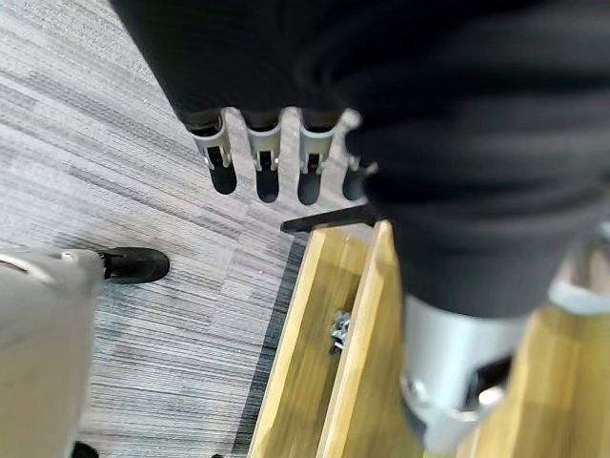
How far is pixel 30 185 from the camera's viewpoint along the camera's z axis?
19.30 inches

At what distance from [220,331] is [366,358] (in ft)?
1.11

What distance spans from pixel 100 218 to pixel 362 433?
576 millimetres

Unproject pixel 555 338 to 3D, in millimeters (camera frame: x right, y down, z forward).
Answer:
(346, 130, 433)

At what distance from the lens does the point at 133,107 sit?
1.845 ft

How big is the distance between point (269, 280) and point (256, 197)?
197mm

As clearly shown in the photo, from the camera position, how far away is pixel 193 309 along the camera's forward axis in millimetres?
625

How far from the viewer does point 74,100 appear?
517 millimetres

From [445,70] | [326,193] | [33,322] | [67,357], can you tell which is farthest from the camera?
[326,193]

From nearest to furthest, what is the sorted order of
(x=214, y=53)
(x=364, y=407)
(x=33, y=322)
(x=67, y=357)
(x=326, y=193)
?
(x=214, y=53)
(x=33, y=322)
(x=67, y=357)
(x=364, y=407)
(x=326, y=193)

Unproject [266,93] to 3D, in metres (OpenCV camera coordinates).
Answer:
(-0.012, -0.039, 0.076)

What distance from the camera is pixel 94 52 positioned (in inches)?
20.90

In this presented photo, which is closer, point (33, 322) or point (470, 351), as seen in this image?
point (470, 351)

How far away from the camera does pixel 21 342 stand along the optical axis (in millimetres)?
175

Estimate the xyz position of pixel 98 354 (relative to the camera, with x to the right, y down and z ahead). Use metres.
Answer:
(-0.389, 0.193, 0.542)

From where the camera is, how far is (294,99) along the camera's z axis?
7.8cm

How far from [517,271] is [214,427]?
75.7 cm

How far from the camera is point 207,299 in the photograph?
25.15 inches

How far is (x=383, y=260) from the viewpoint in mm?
493

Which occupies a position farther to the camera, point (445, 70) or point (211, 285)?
point (211, 285)

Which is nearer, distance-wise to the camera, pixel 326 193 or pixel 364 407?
pixel 364 407

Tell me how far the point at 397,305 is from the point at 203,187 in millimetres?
452

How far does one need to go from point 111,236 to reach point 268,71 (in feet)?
1.98
